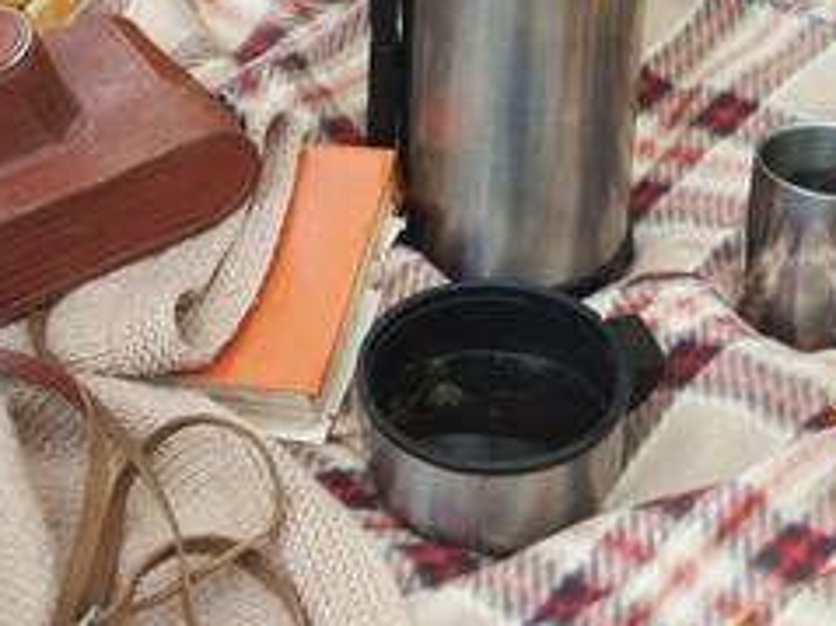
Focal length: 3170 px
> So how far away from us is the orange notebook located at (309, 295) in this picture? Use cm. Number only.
137.0
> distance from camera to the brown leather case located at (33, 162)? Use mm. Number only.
1341
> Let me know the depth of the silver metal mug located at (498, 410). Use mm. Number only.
1338
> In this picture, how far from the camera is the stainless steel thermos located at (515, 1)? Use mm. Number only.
1348
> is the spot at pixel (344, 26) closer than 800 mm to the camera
Nope.
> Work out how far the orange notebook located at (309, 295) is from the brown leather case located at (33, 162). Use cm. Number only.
13.2
